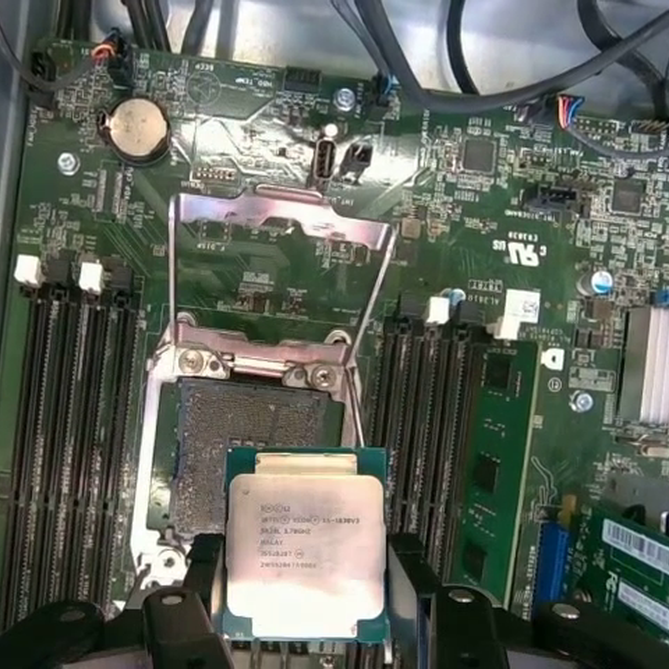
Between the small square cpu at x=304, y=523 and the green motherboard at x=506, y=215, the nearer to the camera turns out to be the small square cpu.
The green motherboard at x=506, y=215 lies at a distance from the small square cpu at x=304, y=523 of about 13.4 centimetres.
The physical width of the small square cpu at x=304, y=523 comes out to 4.3 centimetres.
